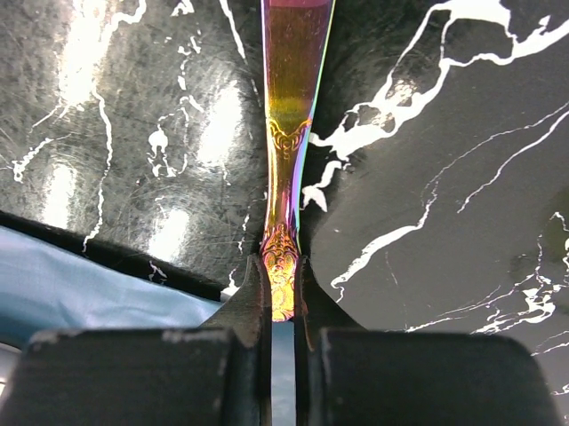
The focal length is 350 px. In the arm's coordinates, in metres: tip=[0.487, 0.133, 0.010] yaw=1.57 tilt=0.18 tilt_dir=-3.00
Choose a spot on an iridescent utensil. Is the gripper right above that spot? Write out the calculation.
Iridescent utensil: at (295, 24)
Spot straight below the gripper: (283, 262)
Gap right in the image: about 0.005 m
Gap up in the image: about 0.092 m
Image right, in the arm's axes = (cos(yaw), sin(yaw)) = (cos(1.57), sin(1.57)) = (0.001, 1.000)
Image up, in the arm's axes = (-sin(yaw), cos(yaw)) = (-1.000, 0.001)
Move = gap right * image right + gap up * image up = 0.005 * (0.001, 1.000) + 0.092 * (-1.000, 0.001) = (-0.092, 0.005) m
Goal = tip + move = (0.487, 0.133) + (-0.092, 0.005) = (0.395, 0.138) m
Length of the move = sqrt((-0.092)^2 + 0.005^2) = 0.092 m
Lined up (within 0.02 m)? 0.092 >= 0.02, so no
